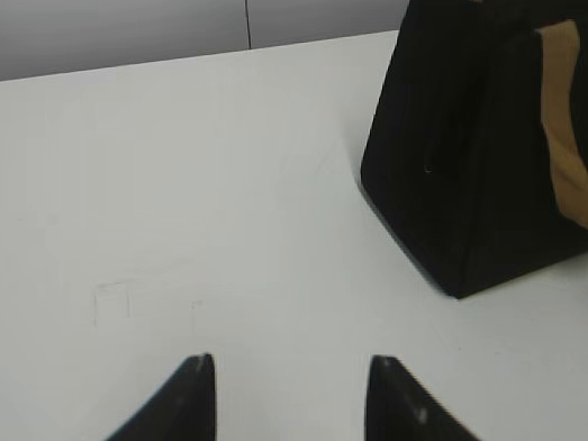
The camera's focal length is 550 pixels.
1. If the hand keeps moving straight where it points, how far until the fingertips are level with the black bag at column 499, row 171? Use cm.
Approximately 25.8 centimeters.
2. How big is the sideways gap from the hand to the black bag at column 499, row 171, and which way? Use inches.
5.5 inches to the right.
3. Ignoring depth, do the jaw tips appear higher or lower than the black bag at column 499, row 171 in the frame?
Lower.
